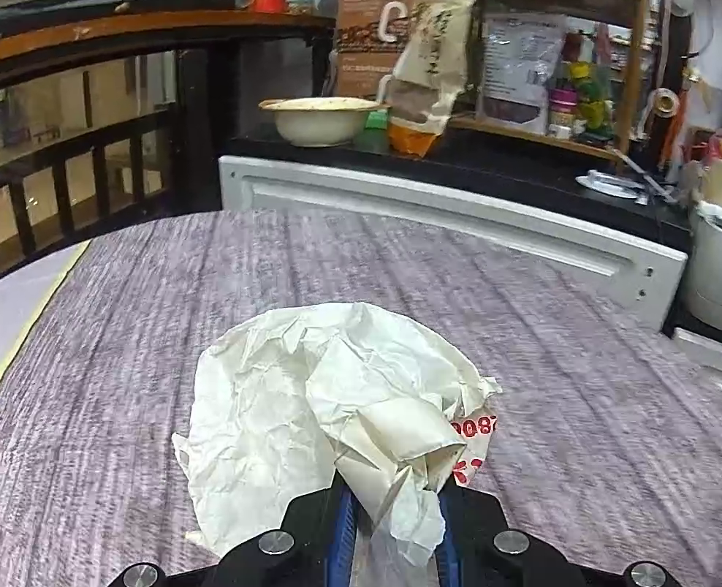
Question: Give the 3D distance separating point [107, 421] and point [97, 46].
Answer: My estimate is 630 millimeters.

Question: Point [440, 93] vs point [28, 366], which is nearer the lens?
Answer: Point [28, 366] is closest.

Question: camera to point [606, 228] distance pls
Answer: 519 millimeters, roughly.

Question: What is the distance between the camera and point [703, 221]?
Answer: About 439 millimeters.

Question: depth check: point [107, 421] vs point [97, 46], which is farther
Answer: Farther: point [97, 46]

Question: If I'm looking through this camera, how far away is point [635, 86]?
Answer: That's 544 millimeters.

